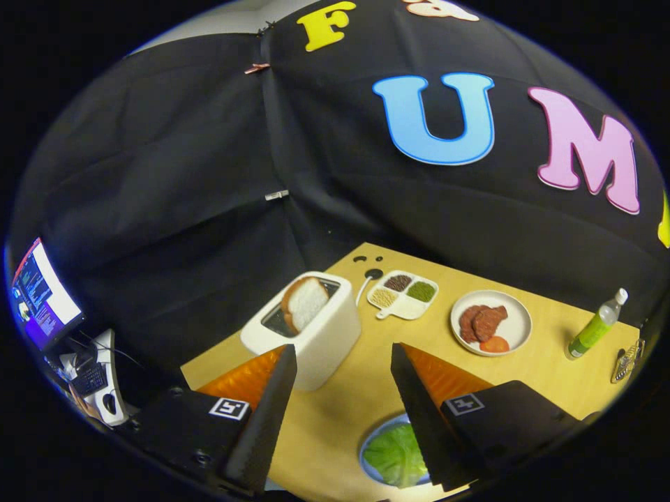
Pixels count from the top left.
Edge to edge, how wide is the small divided dish at (402, 295) (cm)? A rough figure will do. Digits only.
Answer: 18
Please determine how far apart the blue plate at (402, 419) and the small divided dish at (402, 295) are. I need it in cm. A rough figure will do. Digits only.
Answer: 34
Which is nearer in depth, the white toaster or the small divided dish at (402, 295)?
Answer: white toaster
